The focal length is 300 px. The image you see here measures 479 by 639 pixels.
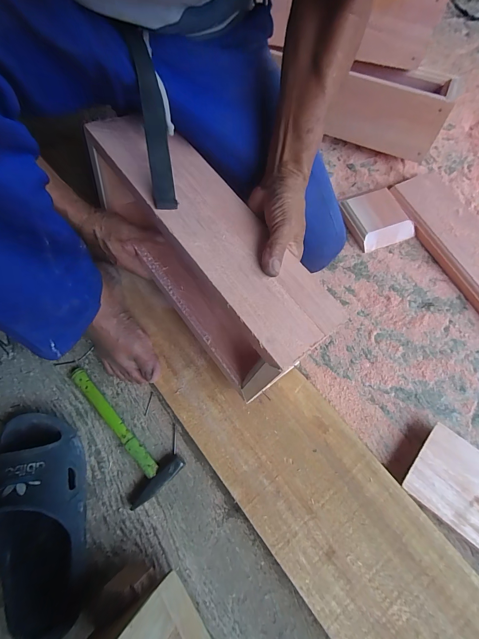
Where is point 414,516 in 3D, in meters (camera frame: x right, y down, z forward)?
(0.232, 0.261, 0.396)

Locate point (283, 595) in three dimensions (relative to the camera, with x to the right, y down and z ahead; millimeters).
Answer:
(58, 368, 399)

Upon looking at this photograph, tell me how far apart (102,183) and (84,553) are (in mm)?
519

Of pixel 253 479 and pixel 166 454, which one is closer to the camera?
pixel 253 479

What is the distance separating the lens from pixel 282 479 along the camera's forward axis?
0.418 m

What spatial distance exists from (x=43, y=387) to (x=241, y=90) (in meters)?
0.539

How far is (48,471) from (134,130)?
473mm

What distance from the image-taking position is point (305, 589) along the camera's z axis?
37.1 centimetres

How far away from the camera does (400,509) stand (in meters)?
0.401

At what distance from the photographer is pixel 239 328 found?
0.431 m

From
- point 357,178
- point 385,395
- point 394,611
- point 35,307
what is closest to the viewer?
point 35,307

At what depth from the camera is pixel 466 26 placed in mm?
828

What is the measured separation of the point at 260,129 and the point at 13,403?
570 millimetres

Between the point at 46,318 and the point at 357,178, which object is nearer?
the point at 46,318

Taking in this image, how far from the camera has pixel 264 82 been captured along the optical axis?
0.399 metres

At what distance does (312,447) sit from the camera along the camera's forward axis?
0.432 meters

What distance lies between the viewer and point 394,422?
0.472 m

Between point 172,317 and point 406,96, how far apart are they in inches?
22.70

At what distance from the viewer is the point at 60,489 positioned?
0.406 m

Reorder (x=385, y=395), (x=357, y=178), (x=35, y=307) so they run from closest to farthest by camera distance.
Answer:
(x=35, y=307) → (x=385, y=395) → (x=357, y=178)

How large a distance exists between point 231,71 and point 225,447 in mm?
499

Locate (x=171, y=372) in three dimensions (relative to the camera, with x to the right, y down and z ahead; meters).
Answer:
(-0.108, 0.083, 0.475)

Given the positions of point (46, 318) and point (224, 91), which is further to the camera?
point (224, 91)
